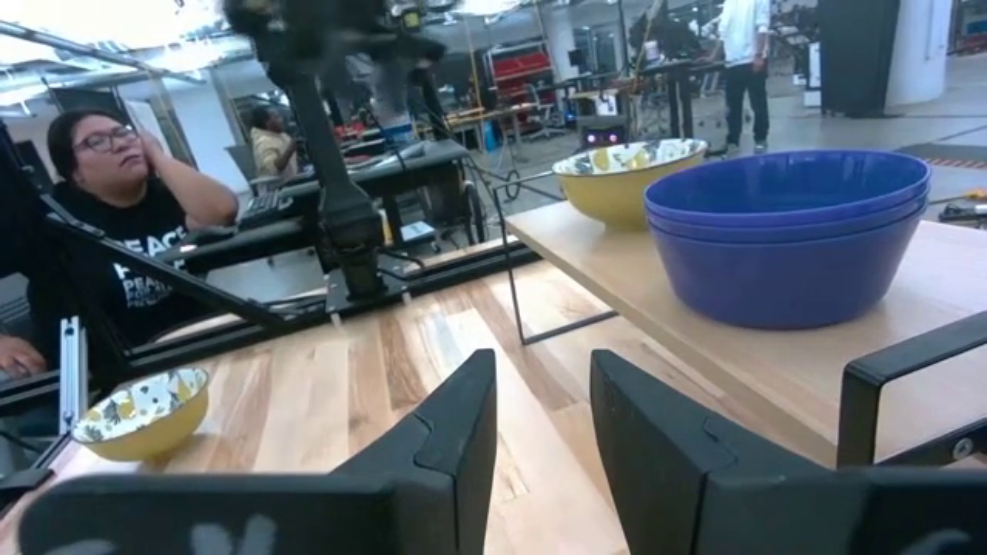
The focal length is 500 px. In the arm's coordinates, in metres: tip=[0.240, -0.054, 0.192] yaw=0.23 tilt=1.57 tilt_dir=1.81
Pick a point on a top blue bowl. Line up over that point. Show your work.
Top blue bowl: at (799, 187)
Going straight down, the gripper lands: below the picture
Gap right in the picture: about 0.158 m
Gap up in the picture: about 0.182 m
Picture right, in the arm's axes = (cos(yaw), sin(yaw)) = (cos(0.23), sin(0.23)) = (0.974, 0.228)
Picture up, in the arm's axes = (-sin(yaw), cos(yaw)) = (-0.228, 0.974)
Move = gap right * picture right + gap up * picture up = 0.158 * (0.974, 0.228) + 0.182 * (-0.228, 0.974) = (0.112, 0.213) m
Target = tip + move = (0.240, -0.054) + (0.112, 0.213) = (0.352, 0.159) m
Length of the move = sqrt(0.112^2 + 0.213^2) = 0.241 m
Lined up to begin with (within 0.02 m)? 0.241 >= 0.02, so no
